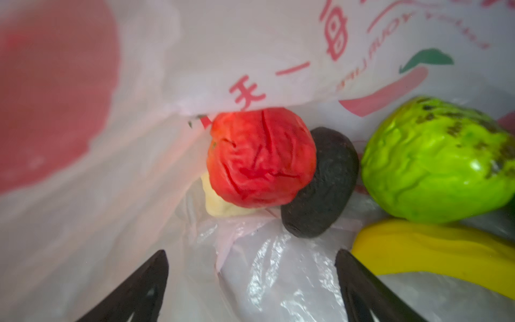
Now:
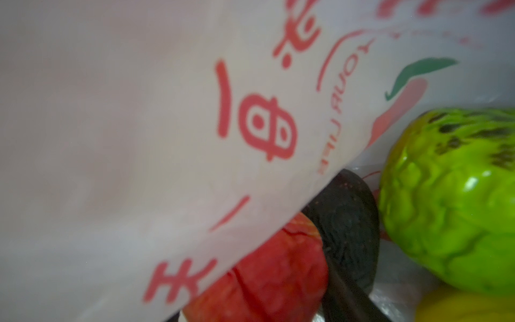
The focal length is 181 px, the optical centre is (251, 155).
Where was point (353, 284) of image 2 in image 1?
on the gripper
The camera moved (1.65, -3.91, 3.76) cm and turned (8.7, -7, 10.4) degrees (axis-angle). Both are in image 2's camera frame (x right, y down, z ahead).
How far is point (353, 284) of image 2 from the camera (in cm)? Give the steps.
Match in image 1: it moves with the camera, so can't triangulate
Estimated depth ≈ 6.9 cm
